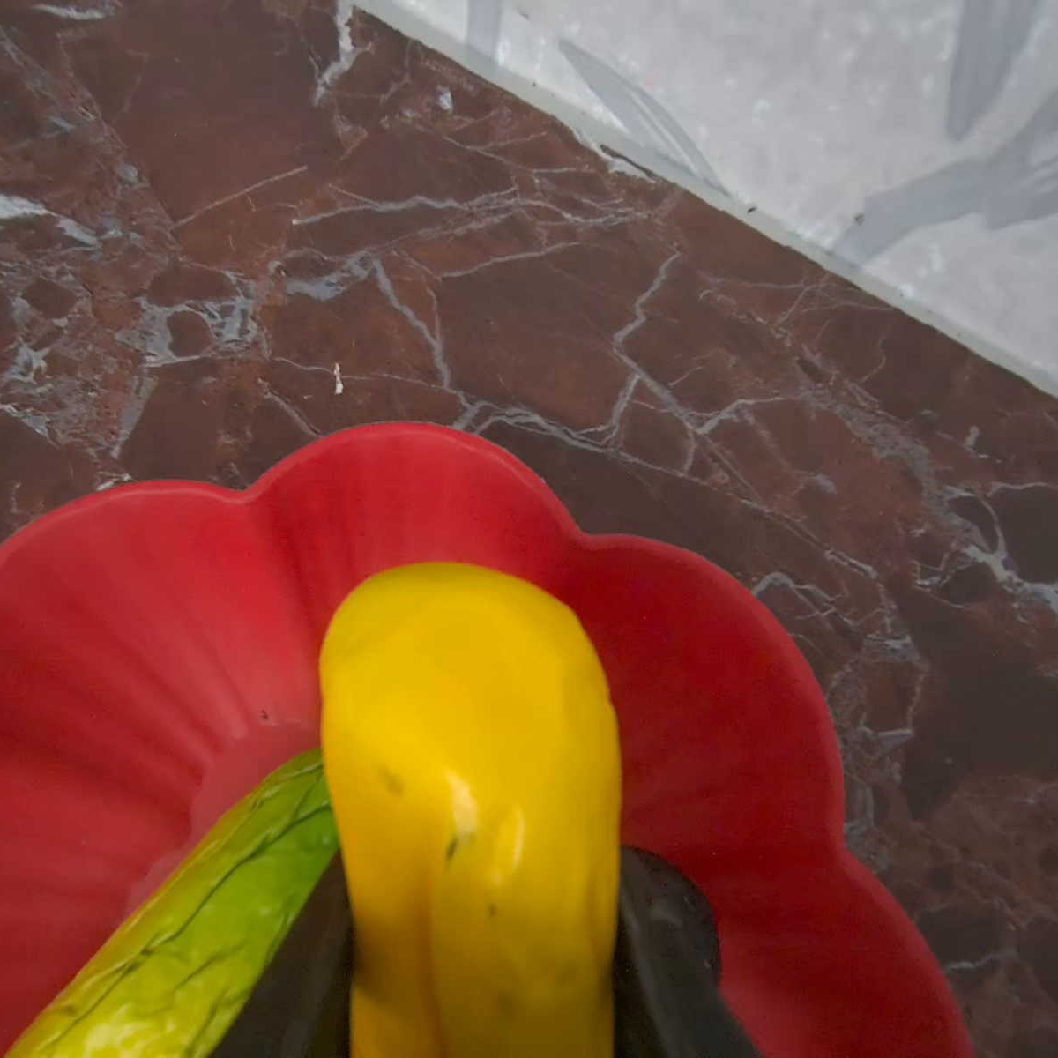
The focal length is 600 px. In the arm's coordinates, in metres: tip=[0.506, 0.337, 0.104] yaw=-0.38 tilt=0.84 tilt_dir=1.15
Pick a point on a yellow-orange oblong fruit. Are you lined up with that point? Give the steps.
Yellow-orange oblong fruit: pixel (468, 733)
Going straight down, the gripper lands at: (468, 873)
Error right in the picture ≈ -0.001 m
Error up in the picture ≈ 0.018 m
Picture right, in the arm's axes = (cos(yaw), sin(yaw)) = (cos(-0.38), sin(-0.38)) = (0.929, -0.371)
Picture up, in the arm's axes = (-sin(yaw), cos(yaw)) = (0.371, 0.929)
Move = error right · picture right + error up · picture up = -0.001 · (0.929, -0.371) + 0.018 · (0.371, 0.929) = (0.006, 0.017) m
Target = tip + move = (0.506, 0.337) + (0.006, 0.017) = (0.512, 0.354) m
Distance to move = √(0.006² + 0.017²) = 0.018 m
Lined up (within 0.02 m)? 0.018 < 0.02, so yes
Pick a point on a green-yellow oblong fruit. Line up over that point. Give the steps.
Green-yellow oblong fruit: pixel (201, 935)
Going straight down, the gripper lands at: (468, 873)
Error right in the picture ≈ -0.054 m
Error up in the picture ≈ -0.015 m
Picture right, in the arm's axes = (cos(yaw), sin(yaw)) = (cos(-0.38), sin(-0.38)) = (0.929, -0.371)
Picture up, in the arm's axes = (-sin(yaw), cos(yaw)) = (0.371, 0.929)
Move = error right · picture right + error up · picture up = -0.054 · (0.929, -0.371) + (-0.015) · (0.371, 0.929) = (-0.056, 0.006) m
Target = tip + move = (0.506, 0.337) + (-0.056, 0.006) = (0.450, 0.343) m
Distance to move = √((-0.056)² + 0.006²) = 0.056 m
Already lined up (within 0.02 m)? 0.056 ≥ 0.02, so no
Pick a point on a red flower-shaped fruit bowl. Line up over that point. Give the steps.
Red flower-shaped fruit bowl: pixel (64, 686)
Going straight down, the gripper lands at: (468, 873)
Error right in the picture ≈ -0.100 m
Error up in the picture ≈ 0.035 m
Picture right, in the arm's axes = (cos(yaw), sin(yaw)) = (cos(-0.38), sin(-0.38)) = (0.929, -0.371)
Picture up, in the arm's axes = (-sin(yaw), cos(yaw)) = (0.371, 0.929)
Move = error right · picture right + error up · picture up = -0.100 · (0.929, -0.371) + 0.035 · (0.371, 0.929) = (-0.080, 0.070) m
Target = tip + move = (0.506, 0.337) + (-0.080, 0.070) = (0.426, 0.407) m
Distance to move = √((-0.080)² + 0.070²) = 0.106 m
Already lined up (within 0.02 m)? 0.106 ≥ 0.02, so no
